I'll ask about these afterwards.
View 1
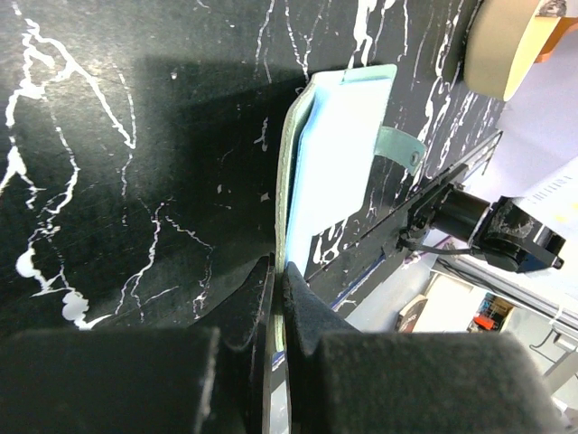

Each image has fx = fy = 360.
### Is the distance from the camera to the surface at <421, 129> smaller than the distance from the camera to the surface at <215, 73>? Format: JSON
{"result": false}

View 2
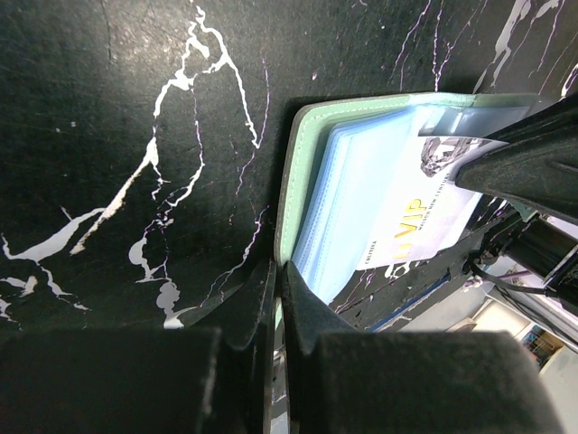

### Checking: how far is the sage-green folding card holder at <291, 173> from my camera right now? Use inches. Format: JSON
{"result_in": 4.6}

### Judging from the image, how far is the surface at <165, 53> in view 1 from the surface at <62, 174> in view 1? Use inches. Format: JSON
{"result_in": 1.9}

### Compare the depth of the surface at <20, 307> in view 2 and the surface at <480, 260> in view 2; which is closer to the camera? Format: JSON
{"result": "surface at <20, 307> in view 2"}

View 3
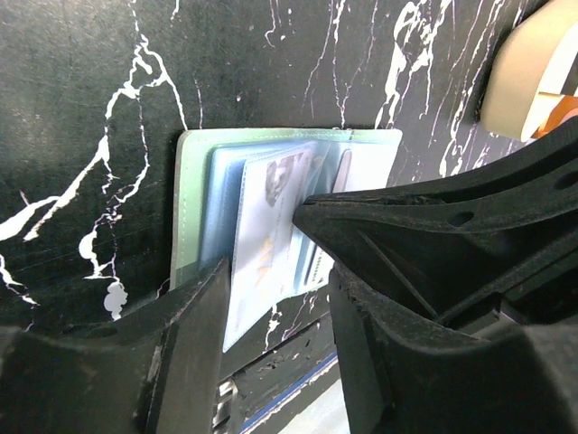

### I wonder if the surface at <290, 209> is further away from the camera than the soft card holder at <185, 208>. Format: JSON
{"result": true}

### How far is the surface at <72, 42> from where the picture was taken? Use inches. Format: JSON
{"result_in": 3.4}

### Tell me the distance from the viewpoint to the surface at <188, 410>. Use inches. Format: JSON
{"result_in": 3.3}

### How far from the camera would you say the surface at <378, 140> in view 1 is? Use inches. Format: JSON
{"result_in": 9.5}

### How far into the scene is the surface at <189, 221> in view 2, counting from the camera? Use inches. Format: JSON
{"result_in": 4.3}

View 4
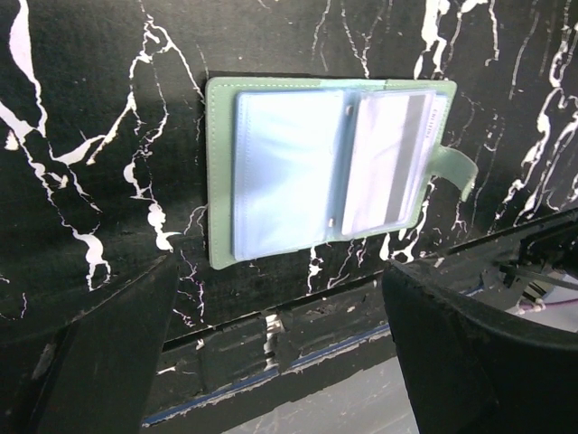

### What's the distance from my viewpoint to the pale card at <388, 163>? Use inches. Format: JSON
{"result_in": 8.6}

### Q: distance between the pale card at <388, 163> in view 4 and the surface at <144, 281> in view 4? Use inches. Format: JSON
{"result_in": 6.3}

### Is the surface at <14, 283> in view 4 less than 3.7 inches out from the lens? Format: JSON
{"result": false}

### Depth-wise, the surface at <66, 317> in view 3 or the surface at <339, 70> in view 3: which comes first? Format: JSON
{"result": "surface at <66, 317> in view 3"}

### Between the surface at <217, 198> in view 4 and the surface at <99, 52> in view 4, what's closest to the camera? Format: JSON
{"result": "surface at <99, 52> in view 4"}

